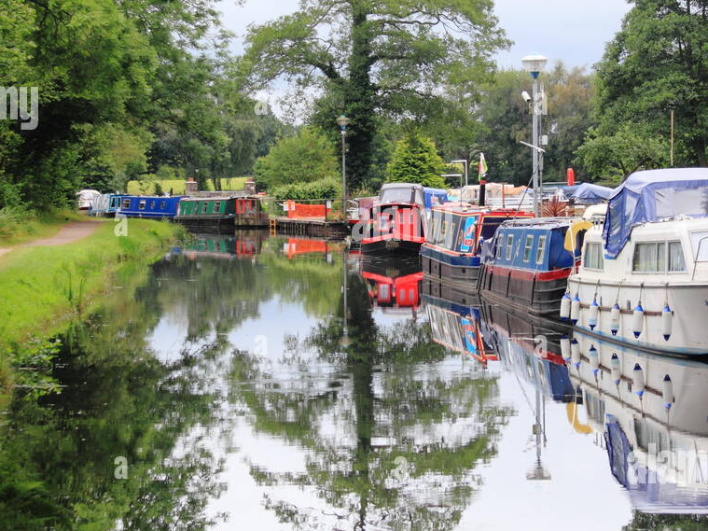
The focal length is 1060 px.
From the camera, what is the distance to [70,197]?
49593 mm

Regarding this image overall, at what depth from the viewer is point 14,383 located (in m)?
16.0

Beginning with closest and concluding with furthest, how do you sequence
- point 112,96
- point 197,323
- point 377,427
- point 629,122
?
point 377,427 < point 197,323 < point 112,96 < point 629,122

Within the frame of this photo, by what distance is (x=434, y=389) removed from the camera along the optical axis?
54.8 feet

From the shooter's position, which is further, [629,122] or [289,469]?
[629,122]

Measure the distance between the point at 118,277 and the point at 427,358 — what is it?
16.6 meters

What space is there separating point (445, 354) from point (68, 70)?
23.1 m

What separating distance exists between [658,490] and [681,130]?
4417 centimetres

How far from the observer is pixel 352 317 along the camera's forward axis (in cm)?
2659

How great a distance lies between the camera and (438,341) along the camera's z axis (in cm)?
2270

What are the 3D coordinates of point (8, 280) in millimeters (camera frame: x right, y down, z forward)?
(-7221, 315, 22662)

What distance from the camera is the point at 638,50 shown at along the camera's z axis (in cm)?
5264

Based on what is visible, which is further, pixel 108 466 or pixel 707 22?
pixel 707 22

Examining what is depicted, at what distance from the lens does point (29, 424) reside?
1353 centimetres

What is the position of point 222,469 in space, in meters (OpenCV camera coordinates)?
(-1.44, 2.25, 11.76)

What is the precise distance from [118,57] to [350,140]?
2253 cm

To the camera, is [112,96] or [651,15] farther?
[651,15]

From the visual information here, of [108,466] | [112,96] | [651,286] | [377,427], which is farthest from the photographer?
[112,96]

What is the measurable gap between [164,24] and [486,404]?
3638cm

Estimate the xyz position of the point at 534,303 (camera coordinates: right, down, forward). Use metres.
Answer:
(4.38, 0.93, 25.56)

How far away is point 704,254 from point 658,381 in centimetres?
251

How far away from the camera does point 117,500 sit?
1046 centimetres

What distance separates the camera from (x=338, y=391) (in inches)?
653
